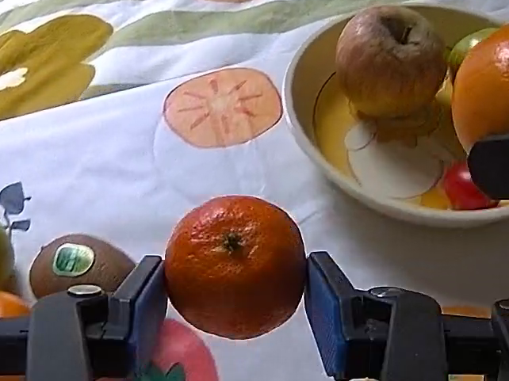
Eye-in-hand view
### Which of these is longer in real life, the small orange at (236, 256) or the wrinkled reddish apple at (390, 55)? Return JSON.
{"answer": "wrinkled reddish apple"}

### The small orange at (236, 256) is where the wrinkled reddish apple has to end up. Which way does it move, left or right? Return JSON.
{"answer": "left"}

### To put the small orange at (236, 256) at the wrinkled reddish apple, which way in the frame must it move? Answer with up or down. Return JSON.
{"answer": "up"}

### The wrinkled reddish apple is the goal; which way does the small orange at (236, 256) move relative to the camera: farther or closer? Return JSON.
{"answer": "farther"}

